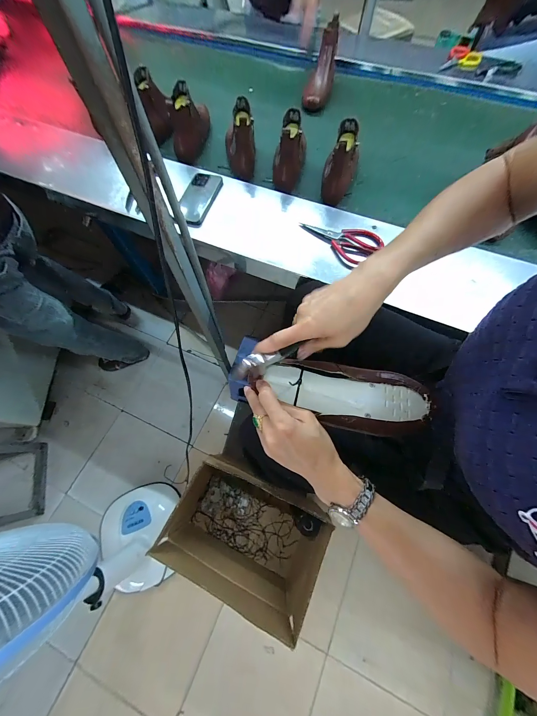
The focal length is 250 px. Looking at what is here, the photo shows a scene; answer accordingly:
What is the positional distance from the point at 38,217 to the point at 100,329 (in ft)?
3.284

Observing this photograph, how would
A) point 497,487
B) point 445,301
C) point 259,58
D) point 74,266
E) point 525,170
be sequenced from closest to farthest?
1. point 497,487
2. point 525,170
3. point 445,301
4. point 259,58
5. point 74,266

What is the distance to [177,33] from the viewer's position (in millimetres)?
1054

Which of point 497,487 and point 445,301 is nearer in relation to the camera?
point 497,487

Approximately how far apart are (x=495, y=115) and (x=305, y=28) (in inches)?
34.91

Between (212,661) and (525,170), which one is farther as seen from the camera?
(212,661)

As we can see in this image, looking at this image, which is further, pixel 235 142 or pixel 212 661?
pixel 212 661

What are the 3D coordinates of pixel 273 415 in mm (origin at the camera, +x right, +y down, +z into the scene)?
(5, 63, 272)

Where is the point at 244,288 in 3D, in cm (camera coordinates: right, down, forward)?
(-13.1, -38.1, 136.4)

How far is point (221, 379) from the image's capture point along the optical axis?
1297mm

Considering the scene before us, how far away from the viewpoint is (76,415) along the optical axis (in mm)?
1214

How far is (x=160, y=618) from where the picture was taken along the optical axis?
3.072ft

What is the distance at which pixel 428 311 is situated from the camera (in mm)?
674

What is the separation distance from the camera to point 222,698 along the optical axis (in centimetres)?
85.5

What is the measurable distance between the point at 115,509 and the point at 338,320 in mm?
1235

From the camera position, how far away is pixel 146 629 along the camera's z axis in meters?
0.922

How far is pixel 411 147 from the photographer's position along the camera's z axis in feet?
2.553

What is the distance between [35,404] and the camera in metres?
1.015

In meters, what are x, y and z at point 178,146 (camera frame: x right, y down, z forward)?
(-0.262, -0.618, 0.728)

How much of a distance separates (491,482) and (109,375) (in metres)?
1.490

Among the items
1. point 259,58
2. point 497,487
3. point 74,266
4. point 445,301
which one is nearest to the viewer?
point 497,487

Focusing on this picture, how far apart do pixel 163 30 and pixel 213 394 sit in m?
1.596

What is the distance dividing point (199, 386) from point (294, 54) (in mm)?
1423
